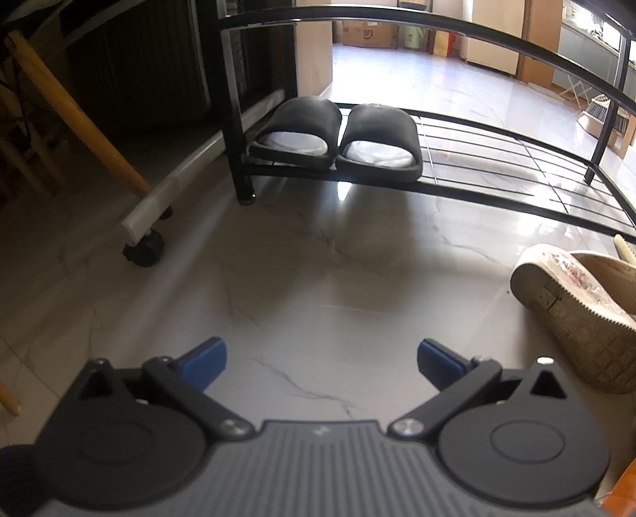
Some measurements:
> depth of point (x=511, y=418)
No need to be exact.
From the lens, point (x=511, y=418) is about 0.05 m away.
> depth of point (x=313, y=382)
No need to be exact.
From the lens, point (x=313, y=382) is about 0.24 m away.
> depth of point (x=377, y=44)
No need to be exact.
From the lens, point (x=377, y=44) is about 1.85 m away.
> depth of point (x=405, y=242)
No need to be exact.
From the lens, point (x=405, y=242) is about 0.35 m away.
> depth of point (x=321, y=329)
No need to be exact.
From the lens, point (x=321, y=329) is about 0.27 m away.
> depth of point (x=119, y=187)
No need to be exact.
From the lens, point (x=119, y=187) is about 0.49 m away.
